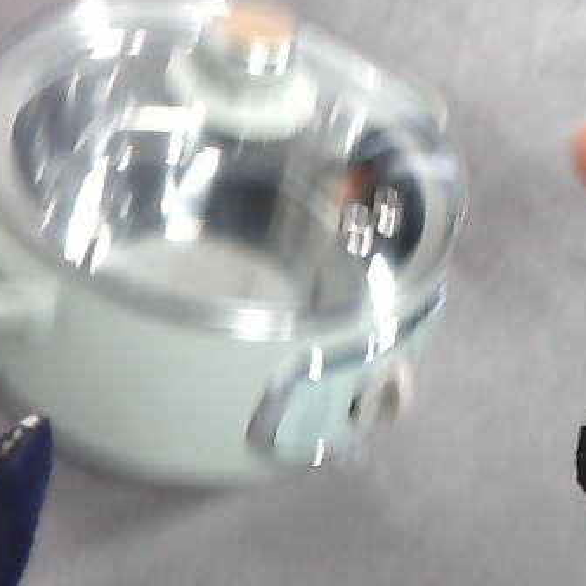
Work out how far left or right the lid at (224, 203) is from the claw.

That's 2.3 inches left.

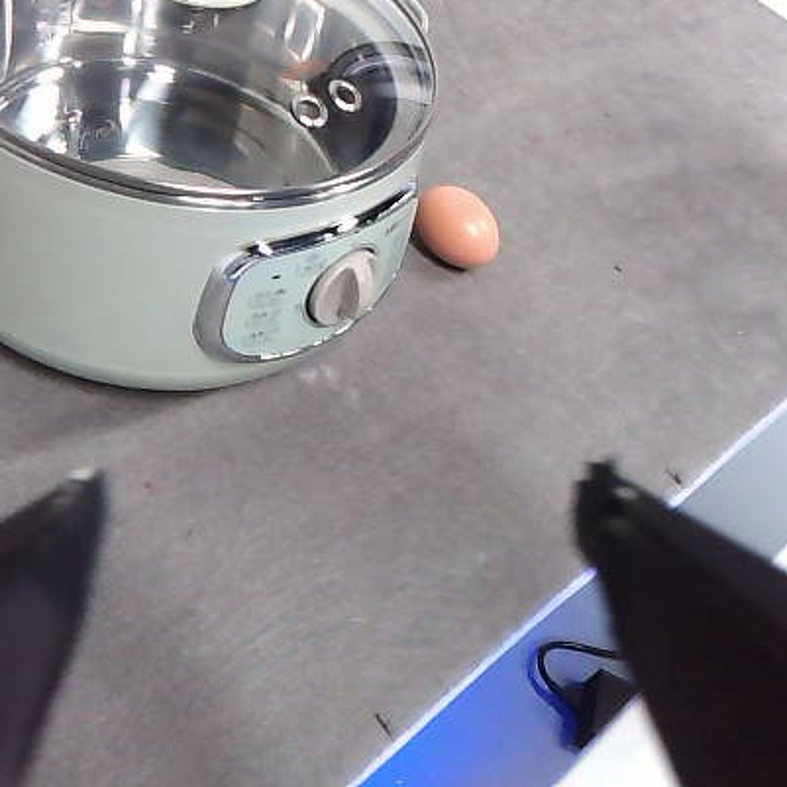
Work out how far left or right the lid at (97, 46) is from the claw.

That's 5.1 inches left.

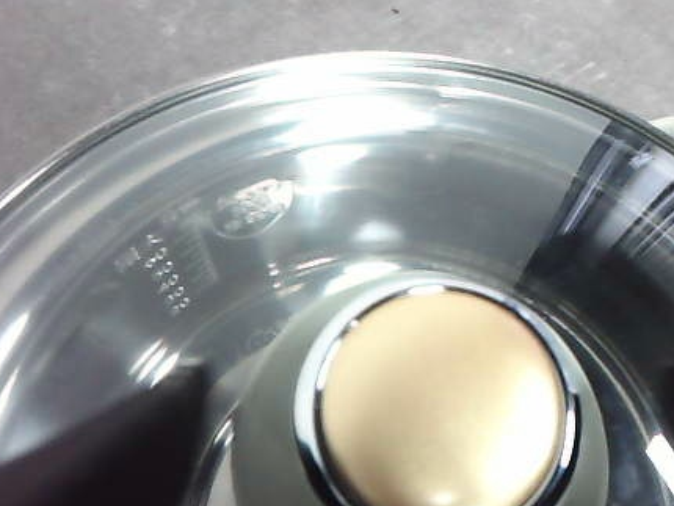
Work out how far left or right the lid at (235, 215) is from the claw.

That's 2.3 inches left.

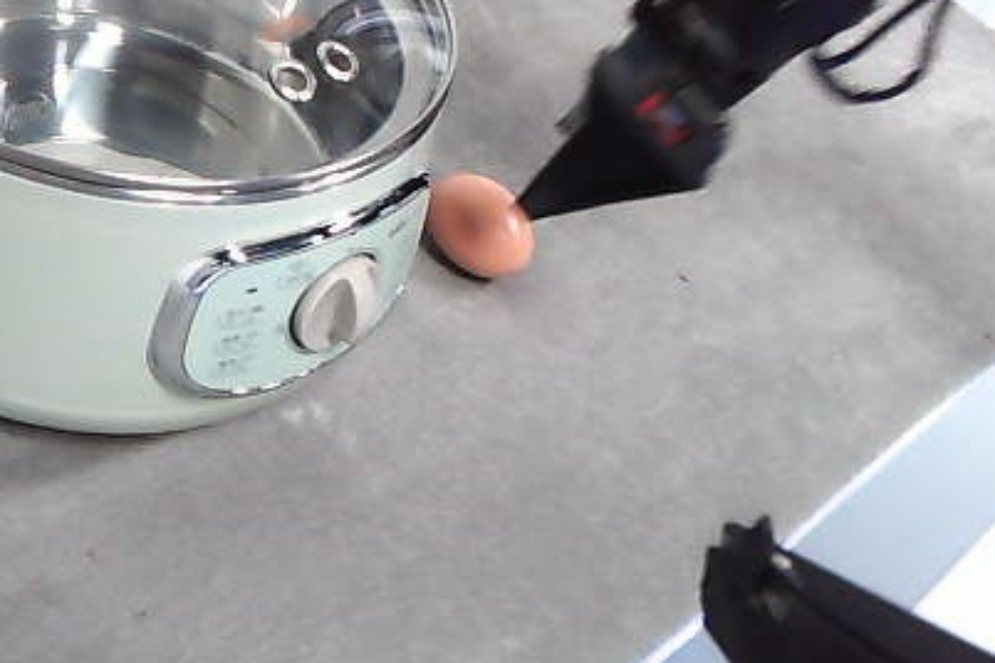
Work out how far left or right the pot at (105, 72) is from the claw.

That's 4.0 inches left.

